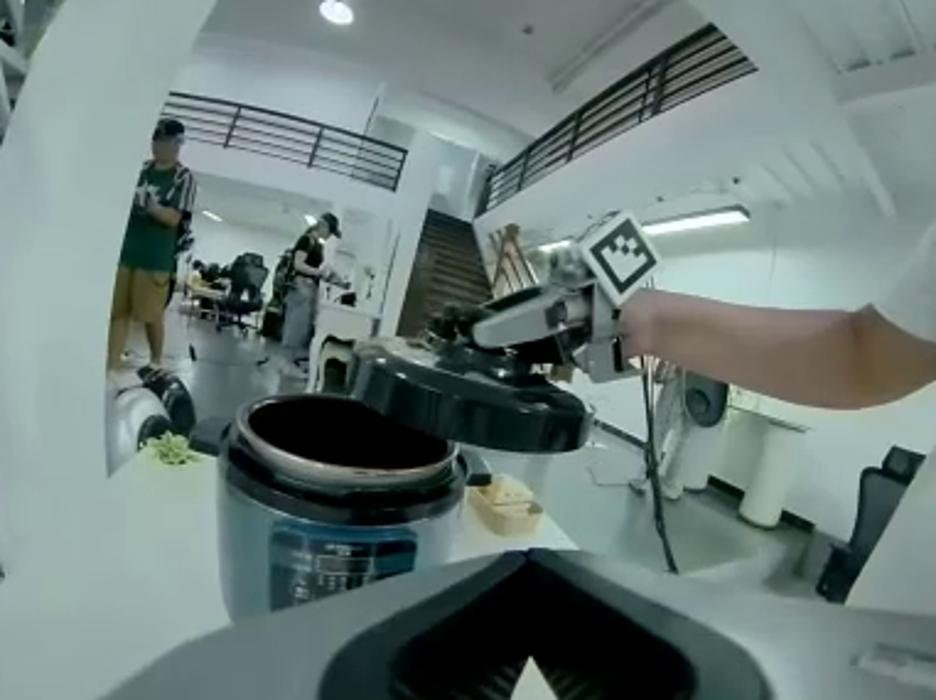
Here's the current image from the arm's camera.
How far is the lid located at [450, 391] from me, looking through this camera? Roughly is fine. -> about 26 centimeters
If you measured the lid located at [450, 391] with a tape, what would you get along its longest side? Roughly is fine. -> about 19 centimeters
